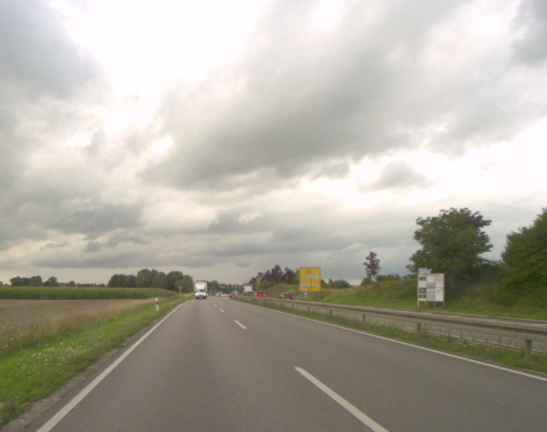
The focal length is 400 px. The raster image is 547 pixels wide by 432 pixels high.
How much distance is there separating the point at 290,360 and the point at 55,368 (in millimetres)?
5103

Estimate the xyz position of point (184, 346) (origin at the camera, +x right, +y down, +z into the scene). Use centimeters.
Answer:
(-255, 368, 1074)

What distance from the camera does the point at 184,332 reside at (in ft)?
46.9

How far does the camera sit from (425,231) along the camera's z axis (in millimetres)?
43939

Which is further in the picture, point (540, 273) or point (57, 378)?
point (540, 273)

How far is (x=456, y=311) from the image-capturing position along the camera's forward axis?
36.2 meters

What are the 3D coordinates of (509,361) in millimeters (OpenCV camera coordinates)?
(4986, 3248, 9577)

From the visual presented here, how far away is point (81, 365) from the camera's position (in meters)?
7.45

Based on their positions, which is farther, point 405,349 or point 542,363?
point 405,349

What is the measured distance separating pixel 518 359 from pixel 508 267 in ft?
119

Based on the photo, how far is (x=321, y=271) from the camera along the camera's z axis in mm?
72736

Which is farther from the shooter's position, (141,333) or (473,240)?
(473,240)

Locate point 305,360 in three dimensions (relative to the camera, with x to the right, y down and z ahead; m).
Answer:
(0.65, 3.24, 8.92)

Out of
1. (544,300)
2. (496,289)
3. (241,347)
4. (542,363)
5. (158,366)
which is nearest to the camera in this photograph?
(158,366)

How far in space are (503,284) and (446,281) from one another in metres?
4.34

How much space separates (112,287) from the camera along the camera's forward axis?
6508cm

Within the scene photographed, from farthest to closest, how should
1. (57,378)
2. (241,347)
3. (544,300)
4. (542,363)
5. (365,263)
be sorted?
(365,263)
(544,300)
(241,347)
(542,363)
(57,378)

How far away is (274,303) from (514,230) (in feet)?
63.5

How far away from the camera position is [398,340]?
41.6 ft

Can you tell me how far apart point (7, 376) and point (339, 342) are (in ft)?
29.0

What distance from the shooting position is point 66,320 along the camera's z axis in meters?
16.3

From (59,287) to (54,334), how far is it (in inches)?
2252

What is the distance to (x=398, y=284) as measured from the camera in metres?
57.4
